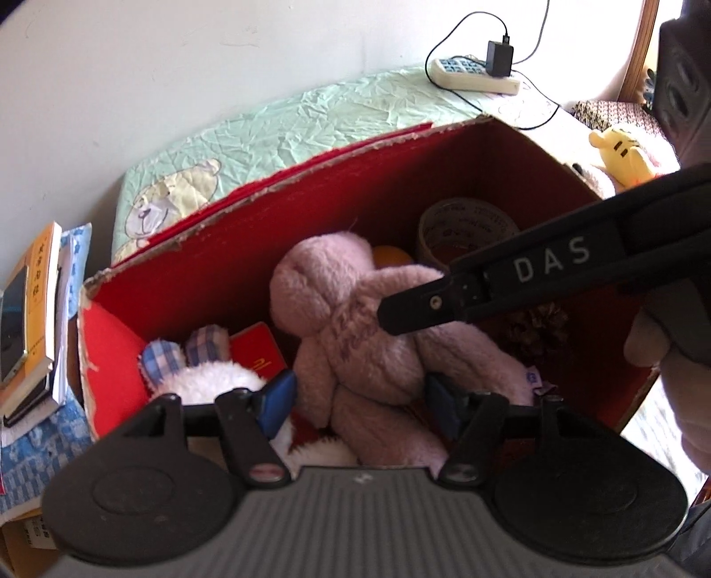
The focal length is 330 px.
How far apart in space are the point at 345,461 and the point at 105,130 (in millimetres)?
579

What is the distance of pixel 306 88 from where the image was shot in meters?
0.504

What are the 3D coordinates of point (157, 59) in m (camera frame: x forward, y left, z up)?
(0.326, 0.316, 0.357)

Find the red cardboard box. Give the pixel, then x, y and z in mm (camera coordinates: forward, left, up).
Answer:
(310, 177), at (171, 31, 64)

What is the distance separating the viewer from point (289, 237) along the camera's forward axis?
0.194 m

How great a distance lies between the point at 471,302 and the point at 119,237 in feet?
1.433

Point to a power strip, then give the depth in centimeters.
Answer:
[470,75], 46.9 centimeters

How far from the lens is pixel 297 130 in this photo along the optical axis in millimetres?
428

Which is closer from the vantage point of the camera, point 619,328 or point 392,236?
point 619,328

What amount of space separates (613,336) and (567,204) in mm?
96

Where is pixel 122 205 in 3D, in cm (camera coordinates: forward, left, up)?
(37.3, 35.5, 13.1)

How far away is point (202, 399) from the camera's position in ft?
0.387

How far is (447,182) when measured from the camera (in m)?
0.235

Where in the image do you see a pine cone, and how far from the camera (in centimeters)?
(538,329), 21.3 centimeters

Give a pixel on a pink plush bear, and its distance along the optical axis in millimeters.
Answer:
(355, 320), 147 millimeters

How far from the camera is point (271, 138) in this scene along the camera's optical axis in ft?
1.380

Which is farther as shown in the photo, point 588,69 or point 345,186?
point 588,69

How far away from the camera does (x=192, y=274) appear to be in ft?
0.566

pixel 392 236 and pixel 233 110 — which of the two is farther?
pixel 233 110

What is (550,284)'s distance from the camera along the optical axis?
65mm
